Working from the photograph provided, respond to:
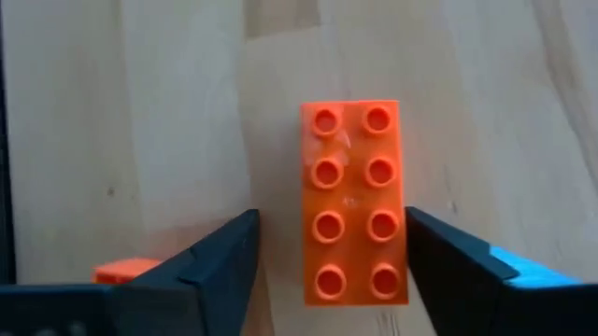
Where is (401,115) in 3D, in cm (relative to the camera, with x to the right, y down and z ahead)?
(3.6, -2.0, 11.2)

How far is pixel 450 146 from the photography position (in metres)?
0.110

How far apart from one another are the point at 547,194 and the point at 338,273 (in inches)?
3.25

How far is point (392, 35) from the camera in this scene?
0.380ft

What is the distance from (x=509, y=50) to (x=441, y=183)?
0.058 metres

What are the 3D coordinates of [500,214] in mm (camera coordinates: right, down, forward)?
(69, 16, 106)

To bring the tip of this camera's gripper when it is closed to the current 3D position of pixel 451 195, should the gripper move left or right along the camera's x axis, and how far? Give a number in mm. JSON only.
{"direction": "right", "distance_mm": 42}

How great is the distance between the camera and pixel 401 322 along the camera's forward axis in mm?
103

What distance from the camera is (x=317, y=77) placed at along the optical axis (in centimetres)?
11.5

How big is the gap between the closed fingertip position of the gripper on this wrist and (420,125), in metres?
0.047

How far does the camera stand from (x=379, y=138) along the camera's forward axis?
0.090 metres

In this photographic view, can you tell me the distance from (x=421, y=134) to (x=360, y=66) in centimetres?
3.4

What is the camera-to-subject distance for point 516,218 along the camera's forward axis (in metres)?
0.106

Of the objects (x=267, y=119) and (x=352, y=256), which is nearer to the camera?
(x=352, y=256)

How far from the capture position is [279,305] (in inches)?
4.15

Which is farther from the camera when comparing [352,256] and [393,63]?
[393,63]

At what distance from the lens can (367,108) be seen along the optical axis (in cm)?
9.0

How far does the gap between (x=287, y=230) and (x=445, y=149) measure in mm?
64

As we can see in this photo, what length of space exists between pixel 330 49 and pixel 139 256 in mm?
105

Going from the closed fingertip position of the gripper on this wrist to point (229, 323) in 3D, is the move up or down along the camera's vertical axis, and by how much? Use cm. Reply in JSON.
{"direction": "down", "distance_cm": 2.0}

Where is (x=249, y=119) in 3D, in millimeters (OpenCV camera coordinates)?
(-20, -19, 114)

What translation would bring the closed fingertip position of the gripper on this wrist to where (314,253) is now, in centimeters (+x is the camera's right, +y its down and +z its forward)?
(-0.8, 0.6, -2.3)

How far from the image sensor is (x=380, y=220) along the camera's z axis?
0.283 feet

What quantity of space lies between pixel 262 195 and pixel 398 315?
0.063m
